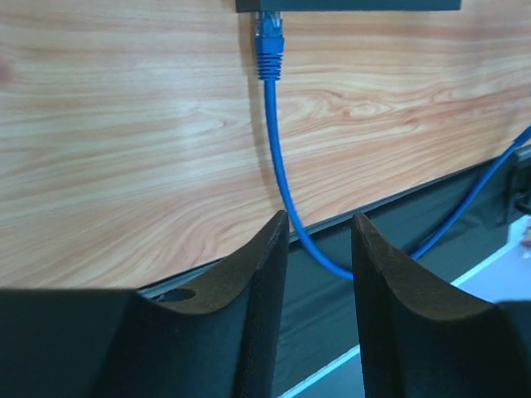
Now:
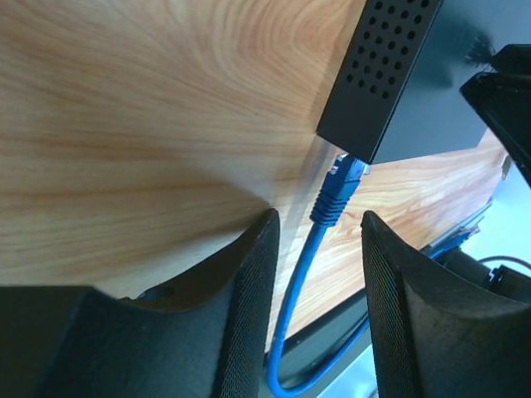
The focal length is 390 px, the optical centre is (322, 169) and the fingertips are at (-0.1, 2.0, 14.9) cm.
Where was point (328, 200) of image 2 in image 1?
[260, 57]
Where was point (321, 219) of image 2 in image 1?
[262, 74]
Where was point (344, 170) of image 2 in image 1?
[261, 29]
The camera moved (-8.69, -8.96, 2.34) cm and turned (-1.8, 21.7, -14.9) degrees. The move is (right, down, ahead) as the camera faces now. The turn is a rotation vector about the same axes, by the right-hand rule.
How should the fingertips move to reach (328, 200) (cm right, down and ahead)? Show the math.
Same point in image 1: (260, 57)
Lens distortion: small
With the camera's turn undone = (260, 57) rotated by (1.8, -21.7, 14.9) degrees = (130, -7)
Parallax in y = -7 - 200 = -207 px
Pixels from centre = -7 - 169 = -176 px
Depth = (focal length * move down - pixels from centre * move ahead) / parallax = (390 * (-8.96) - (-176) * 2.34) / (-207) = (-3494.4 - (-411.84)) / (-207) = -3082.56 / (-207) = 14.9 cm
Right of the camera = (x - centre x) * depth / focal length = (328 - 322) * 14.9 / 390 = 0.2 cm
Down from the camera = (y - centre y) * depth / focal length = (200 - 169) * 14.9 / 390 = 1.2 cm
Offset = (right, down, depth) - fingertips = (0.2, 1.2, 14.9) - (-0.1, 2.0, 14.9) = (0.3, -0.8, 0.0) cm
Between the fingers? maybe
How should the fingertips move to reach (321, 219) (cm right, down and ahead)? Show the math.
Same point in image 1: (262, 74)
Lens distortion: small
With the camera's turn undone = (262, 74) rotated by (1.8, -21.7, 14.9) degrees = (128, 12)
Parallax in y = 12 - 219 = -207 px
Pixels from centre = 12 - 169 = -157 px
Depth = (focal length * move down - pixels from centre * move ahead) / parallax = (390 * (-8.96) - (-157) * 2.34) / (-207) = (-3494.4 - (-367.38)) / (-207) = -3127.02 / (-207) = 15.1 cm
Right of the camera = (x - centre x) * depth / focal length = (321 - 322) * 15.1 / 390 = 0.0 cm
Down from the camera = (y - centre y) * depth / focal length = (219 - 169) * 15.1 / 390 = 1.9 cm
Offset = (right, down, depth) - fingertips = (0.0, 1.9, 15.1) - (-0.1, 2.0, 14.9) = (0.1, -0.1, 0.2) cm
Between the fingers? yes
